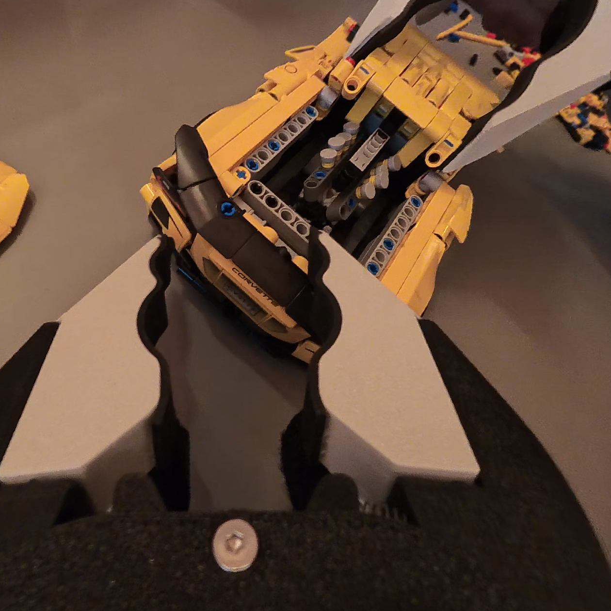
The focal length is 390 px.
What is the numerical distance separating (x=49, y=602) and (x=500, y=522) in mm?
60

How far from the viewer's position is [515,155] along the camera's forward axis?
36.4 cm

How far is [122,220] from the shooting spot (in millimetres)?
166

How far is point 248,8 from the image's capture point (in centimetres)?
26.7

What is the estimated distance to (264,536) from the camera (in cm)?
5.4

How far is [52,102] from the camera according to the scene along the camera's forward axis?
16.7 cm

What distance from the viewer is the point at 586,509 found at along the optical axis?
9.52 inches

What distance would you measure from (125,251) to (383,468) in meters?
0.142

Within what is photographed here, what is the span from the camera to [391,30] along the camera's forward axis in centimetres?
16.7

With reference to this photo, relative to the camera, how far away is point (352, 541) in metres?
0.054

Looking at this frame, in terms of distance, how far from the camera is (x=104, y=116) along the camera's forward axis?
179 millimetres

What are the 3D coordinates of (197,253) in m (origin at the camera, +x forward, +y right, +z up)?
(0.134, -0.040, 0.020)

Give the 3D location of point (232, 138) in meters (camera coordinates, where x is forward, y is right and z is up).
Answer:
(0.149, -0.031, 0.068)

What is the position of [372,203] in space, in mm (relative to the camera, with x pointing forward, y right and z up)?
(193, 30, 51)
